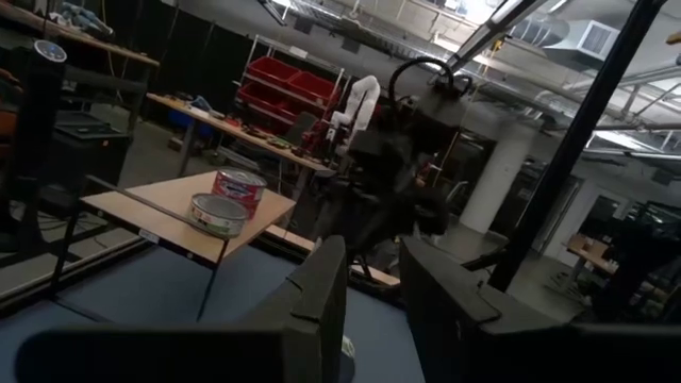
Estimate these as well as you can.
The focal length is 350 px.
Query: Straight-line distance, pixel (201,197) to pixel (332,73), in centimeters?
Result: About 411.3 cm.
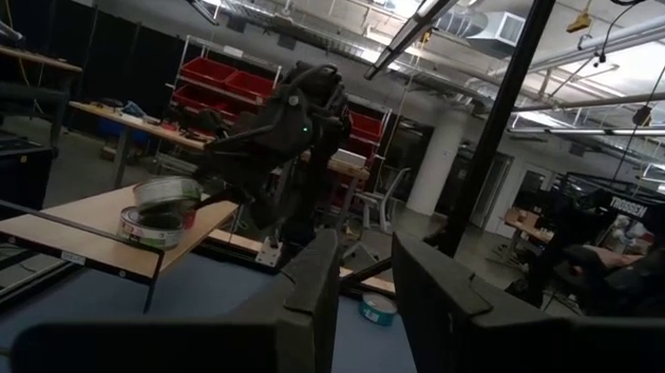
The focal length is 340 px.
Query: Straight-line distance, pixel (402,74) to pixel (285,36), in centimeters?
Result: About 169.6 cm.
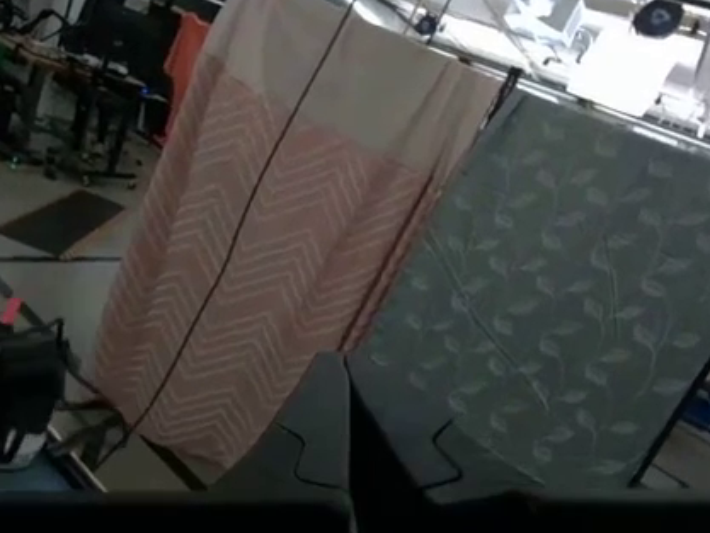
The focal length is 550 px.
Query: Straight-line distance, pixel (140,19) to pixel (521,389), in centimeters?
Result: About 410.5 cm.
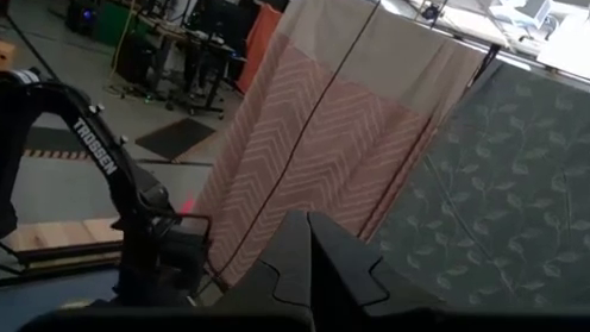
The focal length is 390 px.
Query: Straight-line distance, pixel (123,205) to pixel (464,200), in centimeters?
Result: About 155.9 cm.
